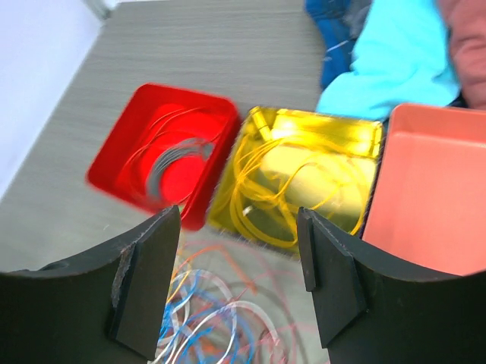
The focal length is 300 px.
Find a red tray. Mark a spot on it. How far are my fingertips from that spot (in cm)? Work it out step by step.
Where the fingertips would meet: pixel (238, 217), depth ≈ 14.9 cm
Red tray: pixel (183, 183), depth ≈ 44.0 cm
Ahead = object depth − fingertip depth = 44.0 − 14.9 = 29.1 cm
Right of the fingertips ≈ -8.7 cm
Down from the fingertips ≈ -1.6 cm
Straight-line distance = √(ahead² + right² + down²) = √(29.1² + (-8.7)² + (-1.6)²) = 30.4 cm
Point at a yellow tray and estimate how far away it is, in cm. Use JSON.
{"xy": [319, 125], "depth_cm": 36.8}
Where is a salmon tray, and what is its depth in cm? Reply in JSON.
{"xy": [433, 205], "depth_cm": 32.6}
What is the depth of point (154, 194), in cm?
43.9
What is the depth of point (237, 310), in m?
0.348
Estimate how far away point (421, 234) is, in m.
0.319
